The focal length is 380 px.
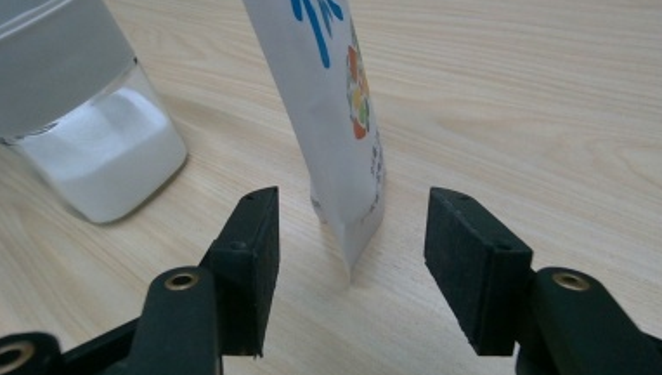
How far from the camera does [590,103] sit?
216 mm

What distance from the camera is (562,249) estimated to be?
6.35 inches

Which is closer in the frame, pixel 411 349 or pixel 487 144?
pixel 411 349

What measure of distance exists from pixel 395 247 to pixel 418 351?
4.6 cm

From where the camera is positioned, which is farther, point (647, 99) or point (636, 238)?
point (647, 99)

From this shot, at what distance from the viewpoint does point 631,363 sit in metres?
0.051

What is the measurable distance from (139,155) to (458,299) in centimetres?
17.6

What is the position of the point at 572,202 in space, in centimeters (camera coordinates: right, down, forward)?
(11.2, 0.7, 17.6)

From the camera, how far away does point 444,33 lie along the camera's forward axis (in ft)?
0.931

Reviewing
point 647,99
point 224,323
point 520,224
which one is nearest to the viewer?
point 224,323

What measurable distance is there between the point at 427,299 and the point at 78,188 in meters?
0.171

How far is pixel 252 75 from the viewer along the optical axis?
0.282 m

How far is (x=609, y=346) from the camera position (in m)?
0.054

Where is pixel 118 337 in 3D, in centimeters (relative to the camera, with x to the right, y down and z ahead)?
(-3.7, 2.6, 6.4)

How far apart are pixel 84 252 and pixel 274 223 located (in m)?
0.155

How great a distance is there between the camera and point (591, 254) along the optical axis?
158 mm

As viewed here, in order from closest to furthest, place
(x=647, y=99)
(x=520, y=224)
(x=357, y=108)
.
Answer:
(x=357, y=108) < (x=520, y=224) < (x=647, y=99)

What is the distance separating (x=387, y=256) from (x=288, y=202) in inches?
2.35

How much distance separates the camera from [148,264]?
0.600ft

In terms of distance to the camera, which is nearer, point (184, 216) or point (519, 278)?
point (519, 278)

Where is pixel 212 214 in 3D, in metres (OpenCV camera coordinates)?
(-0.063, 0.014, 0.199)

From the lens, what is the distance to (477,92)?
235 mm
